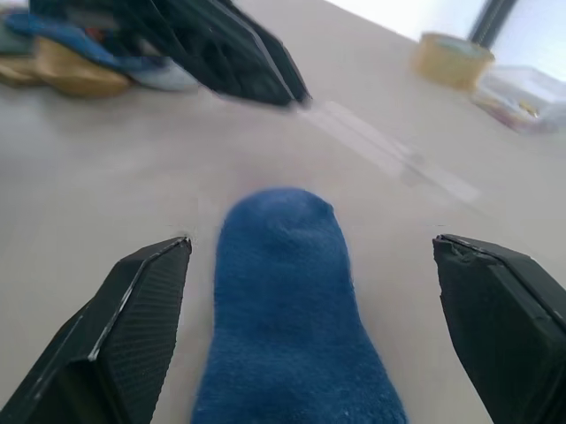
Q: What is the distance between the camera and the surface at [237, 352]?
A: 144 millimetres.
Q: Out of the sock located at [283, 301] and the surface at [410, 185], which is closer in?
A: The sock located at [283, 301].
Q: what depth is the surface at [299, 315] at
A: 160 millimetres.
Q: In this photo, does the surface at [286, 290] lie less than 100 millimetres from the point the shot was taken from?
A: Nope.
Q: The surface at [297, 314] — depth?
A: 160 millimetres.
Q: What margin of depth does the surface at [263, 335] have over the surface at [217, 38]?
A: 26 millimetres.
